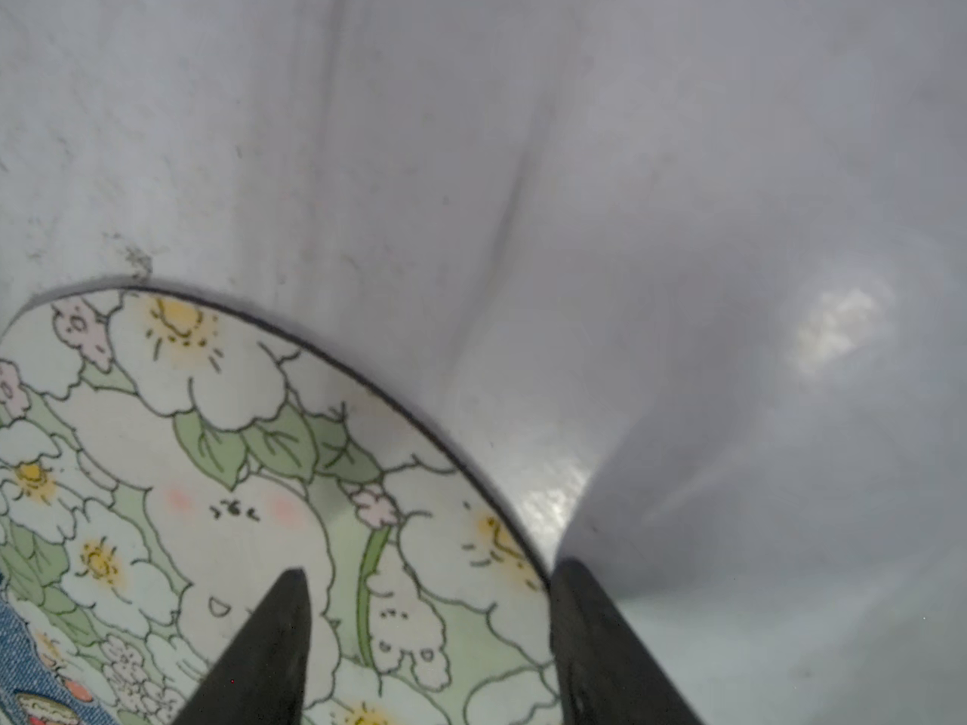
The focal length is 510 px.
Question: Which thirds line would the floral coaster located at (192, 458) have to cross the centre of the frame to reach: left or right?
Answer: Right

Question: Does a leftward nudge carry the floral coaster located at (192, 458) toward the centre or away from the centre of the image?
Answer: Away from the centre

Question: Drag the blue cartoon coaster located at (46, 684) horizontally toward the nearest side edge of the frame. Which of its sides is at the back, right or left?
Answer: Right

